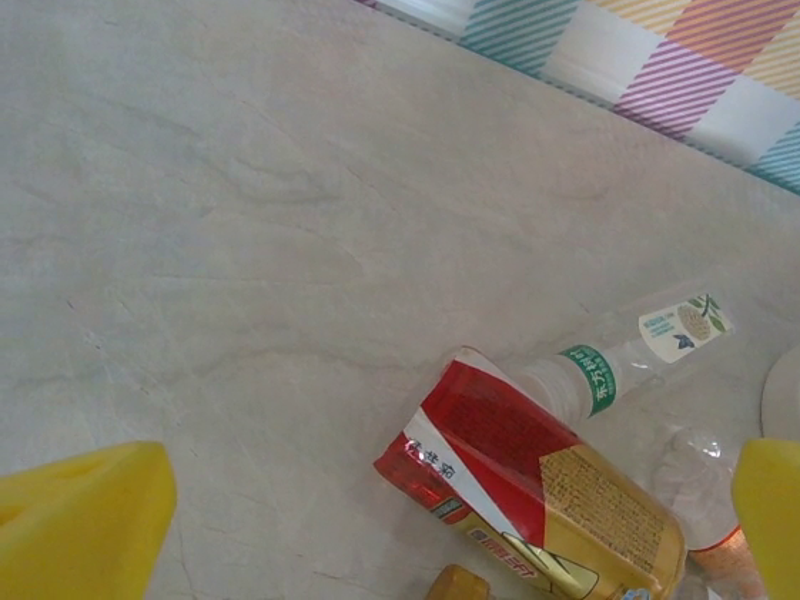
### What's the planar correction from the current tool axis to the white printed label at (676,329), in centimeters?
13.7 cm right, 11.2 cm down

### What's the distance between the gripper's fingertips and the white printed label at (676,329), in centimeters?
27.7 cm

